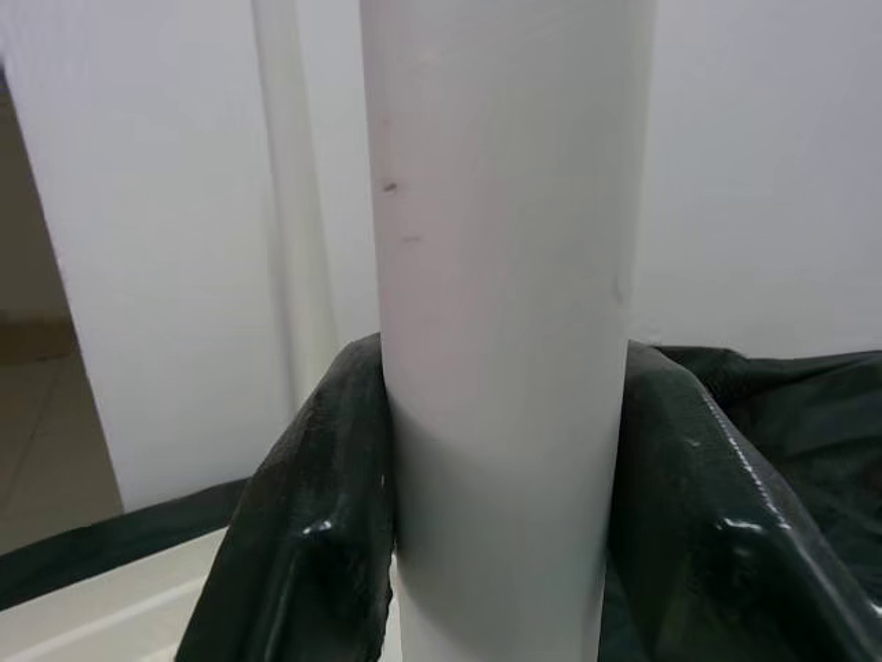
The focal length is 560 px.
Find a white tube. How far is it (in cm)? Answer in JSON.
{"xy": [506, 104], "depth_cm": 5.8}
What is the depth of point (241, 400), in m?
0.503
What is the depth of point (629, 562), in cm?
7.0
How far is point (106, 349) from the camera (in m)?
0.452
